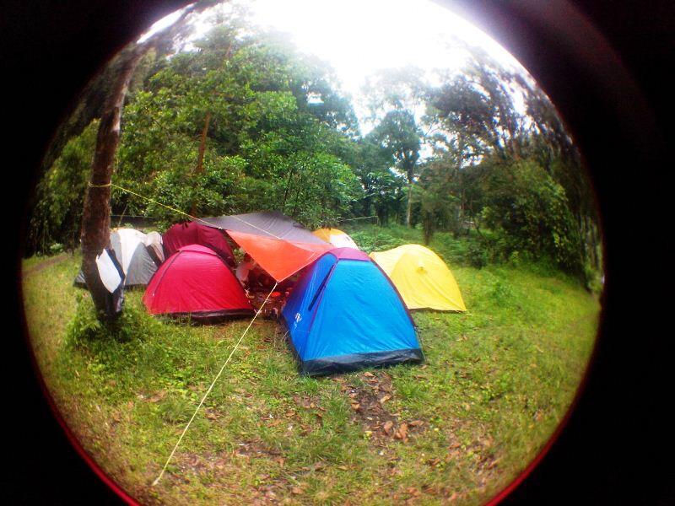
<question>Width across the leaning tree trunk at (101, 182), please. Report lengths in m.</question>
<answer>Just about 0.22 m.</answer>
